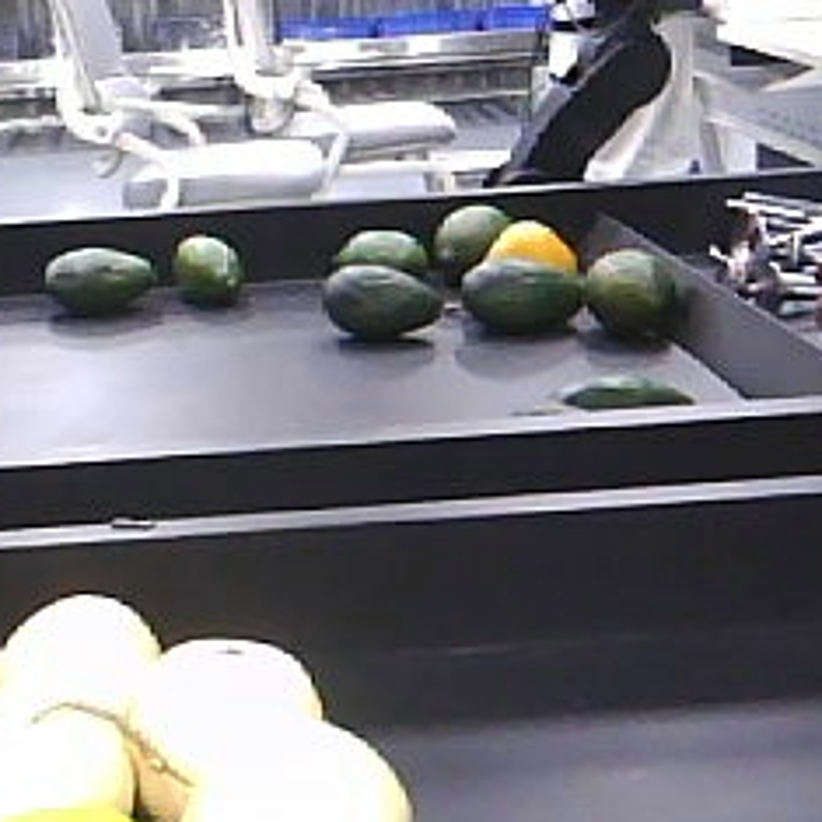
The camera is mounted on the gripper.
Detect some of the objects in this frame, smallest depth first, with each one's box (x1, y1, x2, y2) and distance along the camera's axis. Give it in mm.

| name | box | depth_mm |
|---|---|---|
| green avocado | [556, 374, 693, 413] | 1065 |
| green avocado | [322, 262, 444, 343] | 1364 |
| green avocado | [462, 259, 584, 336] | 1373 |
| yellow lemon | [486, 220, 581, 273] | 1420 |
| green avocado | [45, 245, 157, 318] | 1494 |
| green avocado | [332, 227, 430, 276] | 1501 |
| green avocado | [171, 234, 245, 308] | 1511 |

